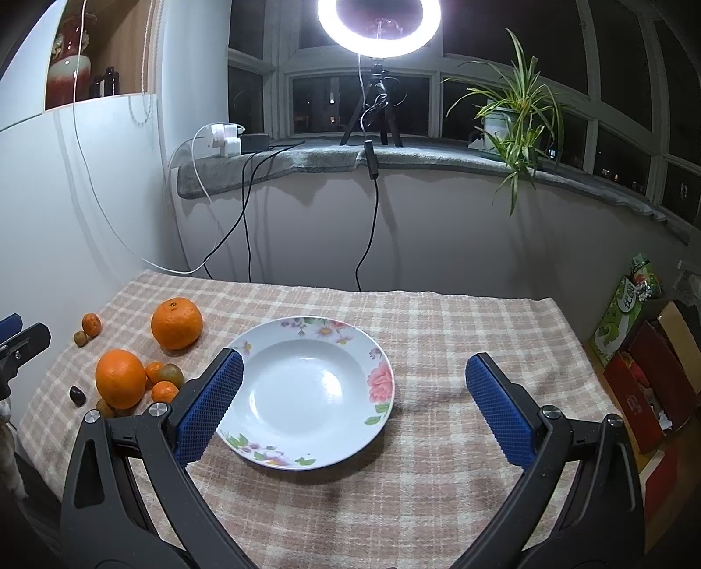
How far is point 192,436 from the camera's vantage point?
61 millimetres

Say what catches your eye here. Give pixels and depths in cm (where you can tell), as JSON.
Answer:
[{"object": "checked cloth", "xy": [460, 332], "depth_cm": 33.0}, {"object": "flowered plate", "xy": [314, 394], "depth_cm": 25.2}, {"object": "ring light", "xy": [378, 26]}]

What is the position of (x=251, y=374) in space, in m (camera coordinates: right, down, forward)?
(-0.107, 0.105, 0.259)

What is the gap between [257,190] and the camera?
0.51 m

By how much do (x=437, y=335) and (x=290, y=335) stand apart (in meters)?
0.18

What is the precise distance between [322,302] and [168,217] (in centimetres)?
48.2

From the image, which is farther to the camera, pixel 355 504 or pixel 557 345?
pixel 557 345

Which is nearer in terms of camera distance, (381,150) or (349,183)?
(381,150)

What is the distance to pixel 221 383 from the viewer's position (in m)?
0.09

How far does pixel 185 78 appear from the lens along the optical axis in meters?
0.46

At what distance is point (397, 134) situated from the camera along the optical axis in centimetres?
48.9

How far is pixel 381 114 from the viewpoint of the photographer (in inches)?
18.45

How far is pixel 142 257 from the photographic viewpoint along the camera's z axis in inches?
18.71

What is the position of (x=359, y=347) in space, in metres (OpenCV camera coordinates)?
(0.008, 0.075, 0.278)

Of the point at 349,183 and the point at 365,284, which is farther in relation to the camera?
the point at 365,284

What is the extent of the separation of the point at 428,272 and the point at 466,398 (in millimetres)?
343

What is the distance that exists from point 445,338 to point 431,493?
7.85 inches

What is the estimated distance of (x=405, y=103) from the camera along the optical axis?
102.7cm
